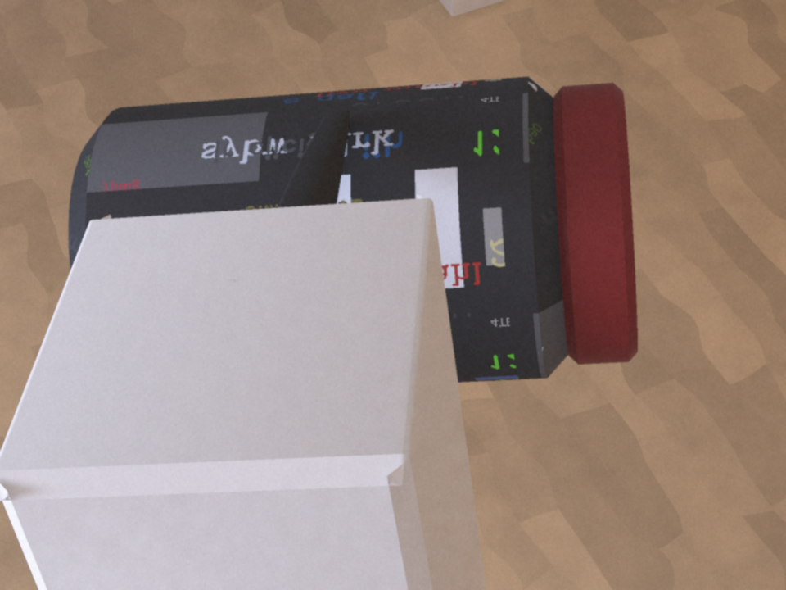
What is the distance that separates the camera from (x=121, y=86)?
2.058 metres

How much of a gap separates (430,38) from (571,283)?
1.869m

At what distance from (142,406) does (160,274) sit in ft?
0.096

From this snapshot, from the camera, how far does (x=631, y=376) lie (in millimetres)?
1794

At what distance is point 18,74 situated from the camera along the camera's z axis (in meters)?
2.063

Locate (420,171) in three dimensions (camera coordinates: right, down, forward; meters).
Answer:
(0.006, -0.025, 0.310)

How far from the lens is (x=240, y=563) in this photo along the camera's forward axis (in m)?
0.202

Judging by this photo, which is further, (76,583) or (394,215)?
(394,215)

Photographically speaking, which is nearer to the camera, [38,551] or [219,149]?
[38,551]

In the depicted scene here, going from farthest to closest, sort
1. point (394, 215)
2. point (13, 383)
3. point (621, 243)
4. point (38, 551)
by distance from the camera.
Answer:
1. point (13, 383)
2. point (621, 243)
3. point (394, 215)
4. point (38, 551)

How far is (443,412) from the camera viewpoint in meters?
0.232

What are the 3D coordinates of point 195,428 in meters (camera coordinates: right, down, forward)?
(-0.026, 0.017, 0.199)

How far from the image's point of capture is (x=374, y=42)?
83.97 inches

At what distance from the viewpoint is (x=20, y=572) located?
160.4 cm

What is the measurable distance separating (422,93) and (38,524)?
15.5 centimetres

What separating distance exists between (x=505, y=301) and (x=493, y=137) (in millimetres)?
34

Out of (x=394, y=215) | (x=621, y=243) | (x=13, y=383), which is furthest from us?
(x=13, y=383)

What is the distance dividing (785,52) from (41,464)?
208.0cm

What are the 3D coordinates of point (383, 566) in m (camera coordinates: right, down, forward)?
(-0.001, 0.036, 0.200)

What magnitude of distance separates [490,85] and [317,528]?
6.01 inches

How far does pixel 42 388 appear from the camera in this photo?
0.210 m

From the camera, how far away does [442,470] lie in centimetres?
22.7

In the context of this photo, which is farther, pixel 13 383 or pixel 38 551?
pixel 13 383
